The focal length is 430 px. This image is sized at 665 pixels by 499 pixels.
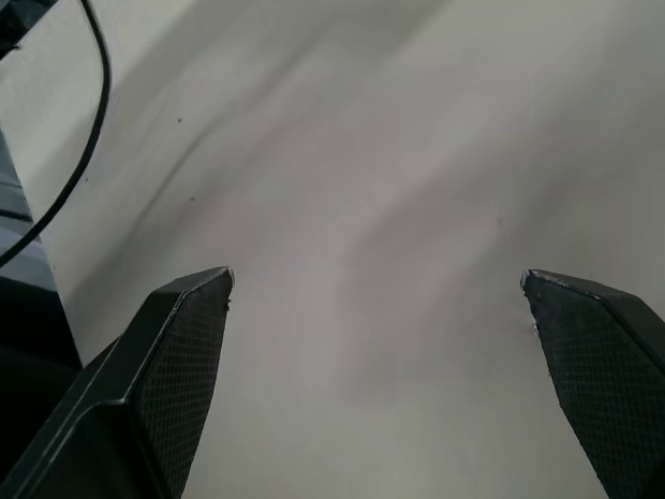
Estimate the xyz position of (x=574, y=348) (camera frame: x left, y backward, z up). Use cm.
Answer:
(-4.7, -8.3, -1.9)

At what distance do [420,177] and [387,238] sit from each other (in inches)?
1.21

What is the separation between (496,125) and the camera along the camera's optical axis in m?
0.176

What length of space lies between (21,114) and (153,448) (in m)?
0.465

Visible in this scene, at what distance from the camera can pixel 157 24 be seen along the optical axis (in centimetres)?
34.5

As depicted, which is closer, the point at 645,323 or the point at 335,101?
the point at 645,323

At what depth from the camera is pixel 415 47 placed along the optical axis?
0.216 meters

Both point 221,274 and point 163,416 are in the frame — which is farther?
point 221,274

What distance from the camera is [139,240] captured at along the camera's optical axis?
24.8cm

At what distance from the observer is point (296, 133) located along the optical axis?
0.229 meters

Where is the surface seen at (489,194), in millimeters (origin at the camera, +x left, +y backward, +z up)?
(-60, -164, 21)

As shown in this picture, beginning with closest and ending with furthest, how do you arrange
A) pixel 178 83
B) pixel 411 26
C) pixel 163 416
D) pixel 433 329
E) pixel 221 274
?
pixel 163 416 → pixel 221 274 → pixel 433 329 → pixel 411 26 → pixel 178 83

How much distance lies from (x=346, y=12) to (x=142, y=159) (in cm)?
16.1

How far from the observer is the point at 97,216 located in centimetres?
27.5

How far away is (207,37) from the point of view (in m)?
0.307

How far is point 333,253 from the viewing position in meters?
0.184

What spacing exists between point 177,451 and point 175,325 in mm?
20

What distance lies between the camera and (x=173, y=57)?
315mm

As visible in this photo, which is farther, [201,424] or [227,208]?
[227,208]

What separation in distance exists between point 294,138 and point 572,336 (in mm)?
178

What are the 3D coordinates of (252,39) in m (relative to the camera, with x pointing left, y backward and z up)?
(0.054, -0.282, 0.141)

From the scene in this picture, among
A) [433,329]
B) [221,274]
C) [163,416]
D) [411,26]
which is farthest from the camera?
[411,26]

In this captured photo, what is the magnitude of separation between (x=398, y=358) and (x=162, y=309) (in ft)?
0.308
